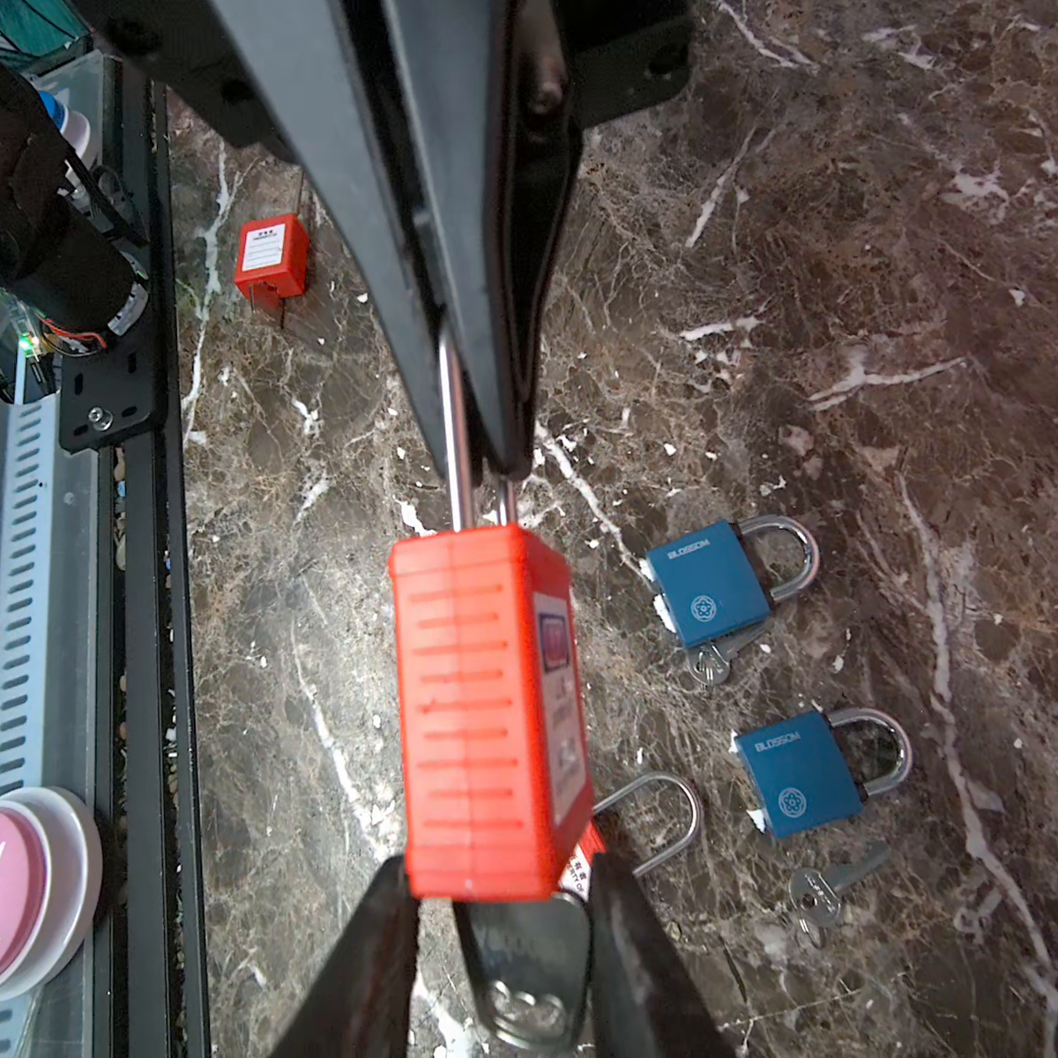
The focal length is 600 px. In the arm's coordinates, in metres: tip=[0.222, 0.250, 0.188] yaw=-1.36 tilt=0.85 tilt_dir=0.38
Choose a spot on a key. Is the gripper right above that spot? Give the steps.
Key: at (517, 971)
Where the gripper would land: (488, 884)
Error right in the picture ≈ 0.005 m
Error up in the picture ≈ -0.010 m
Picture right, in the arm's axes = (cos(yaw), sin(yaw)) = (cos(-1.36), sin(-1.36)) = (0.209, -0.978)
Picture up, in the arm's axes = (-sin(yaw), cos(yaw)) = (0.978, 0.209)
Move = error right × picture right + error up × picture up = 0.005 × (0.209, -0.978) + (-0.010) × (0.978, 0.209) = (-0.009, -0.007) m
Target = tip + move = (0.222, 0.250) + (-0.009, -0.007) = (0.213, 0.243) m
Length of the move = √((-0.009)² + (-0.007)²) = 0.011 m
Lined up (within 0.02 m)? 0.011 < 0.02, so yes
